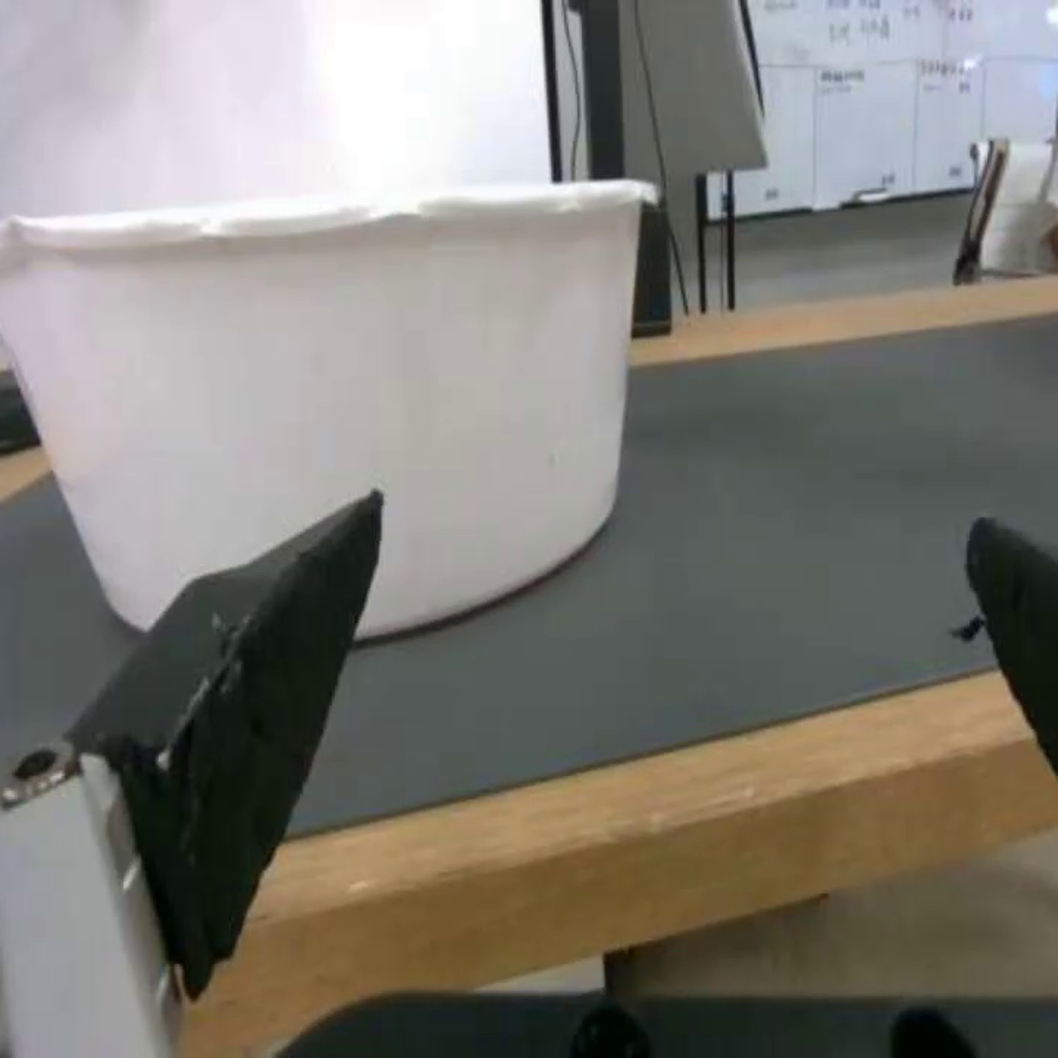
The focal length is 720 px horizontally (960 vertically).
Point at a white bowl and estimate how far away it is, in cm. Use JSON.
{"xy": [232, 369], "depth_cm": 19.3}
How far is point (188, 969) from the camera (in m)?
0.076
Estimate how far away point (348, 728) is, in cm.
19.5
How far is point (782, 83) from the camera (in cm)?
264.3
